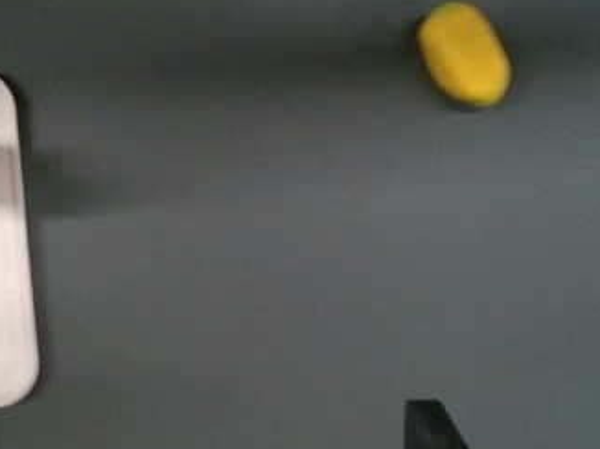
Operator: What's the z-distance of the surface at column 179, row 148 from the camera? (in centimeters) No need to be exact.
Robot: 55 centimeters
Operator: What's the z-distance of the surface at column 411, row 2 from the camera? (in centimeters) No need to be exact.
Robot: 57 centimeters
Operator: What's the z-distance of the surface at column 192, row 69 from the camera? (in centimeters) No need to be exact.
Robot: 55 centimeters
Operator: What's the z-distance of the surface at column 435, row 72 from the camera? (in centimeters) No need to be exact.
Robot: 56 centimeters
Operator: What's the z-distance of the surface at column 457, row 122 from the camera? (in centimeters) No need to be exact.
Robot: 58 centimeters
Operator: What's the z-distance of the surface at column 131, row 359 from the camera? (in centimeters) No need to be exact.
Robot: 57 centimeters
